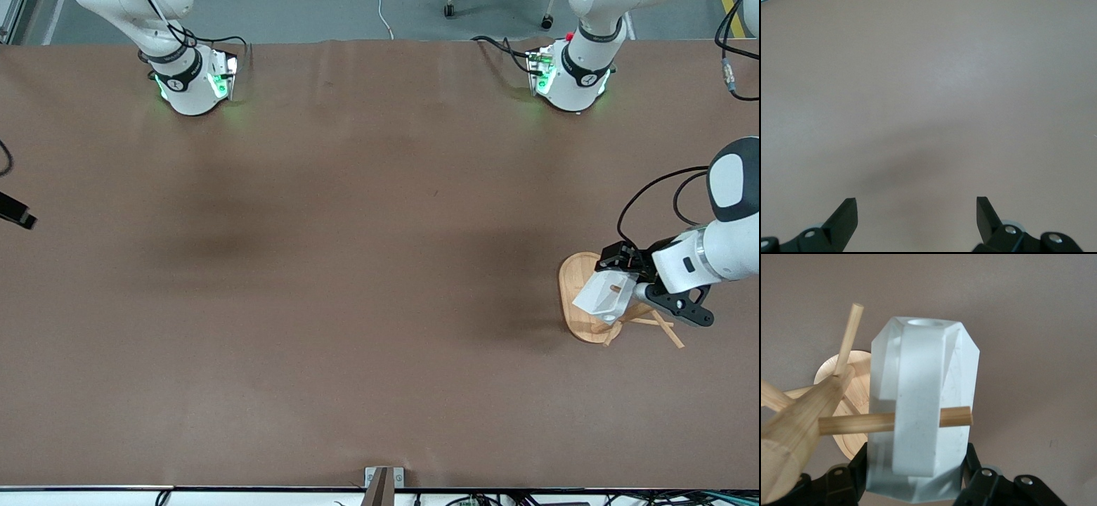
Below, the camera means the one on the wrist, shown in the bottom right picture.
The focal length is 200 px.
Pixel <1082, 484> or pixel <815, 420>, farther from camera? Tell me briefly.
I'd go with pixel <1082, 484>.
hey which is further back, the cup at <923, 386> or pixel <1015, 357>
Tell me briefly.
That's pixel <1015, 357>.
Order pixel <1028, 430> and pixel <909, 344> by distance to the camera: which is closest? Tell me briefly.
Pixel <909, 344> is in front.
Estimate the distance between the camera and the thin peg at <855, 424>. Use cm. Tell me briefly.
Roughly 10.7 cm from the viewpoint.
